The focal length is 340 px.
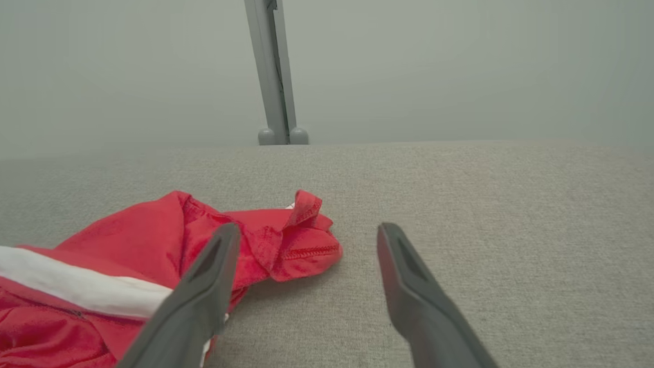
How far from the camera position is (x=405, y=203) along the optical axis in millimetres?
305

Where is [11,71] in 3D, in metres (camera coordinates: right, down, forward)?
(-0.696, -0.251, 0.699)

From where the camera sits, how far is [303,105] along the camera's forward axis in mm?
715

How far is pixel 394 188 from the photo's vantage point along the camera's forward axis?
12.82 inches

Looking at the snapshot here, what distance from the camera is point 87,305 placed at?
16.5 cm

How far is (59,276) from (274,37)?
0.588 metres

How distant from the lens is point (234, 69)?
681 millimetres

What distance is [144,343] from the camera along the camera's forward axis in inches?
2.40

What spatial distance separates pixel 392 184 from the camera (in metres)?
0.333

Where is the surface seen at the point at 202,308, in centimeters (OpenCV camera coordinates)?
(-2.8, 2.8, 7.4)

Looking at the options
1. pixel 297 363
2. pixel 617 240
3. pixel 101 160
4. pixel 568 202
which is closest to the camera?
pixel 297 363

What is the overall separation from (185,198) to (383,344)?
163 millimetres

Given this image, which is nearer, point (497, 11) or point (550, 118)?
point (497, 11)

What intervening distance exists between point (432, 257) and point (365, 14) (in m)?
0.500

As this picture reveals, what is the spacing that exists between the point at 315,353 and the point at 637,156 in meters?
0.392

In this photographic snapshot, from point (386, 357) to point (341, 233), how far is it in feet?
0.340

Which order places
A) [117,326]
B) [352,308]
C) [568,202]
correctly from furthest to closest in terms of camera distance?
[568,202] → [352,308] → [117,326]

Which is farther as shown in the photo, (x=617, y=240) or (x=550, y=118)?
(x=550, y=118)

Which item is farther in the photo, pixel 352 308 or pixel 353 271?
pixel 353 271

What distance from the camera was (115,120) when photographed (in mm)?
756

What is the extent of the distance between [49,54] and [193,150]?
1.733 feet

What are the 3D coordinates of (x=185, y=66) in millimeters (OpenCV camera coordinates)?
(-285, -237, 680)

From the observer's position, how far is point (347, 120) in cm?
72.6
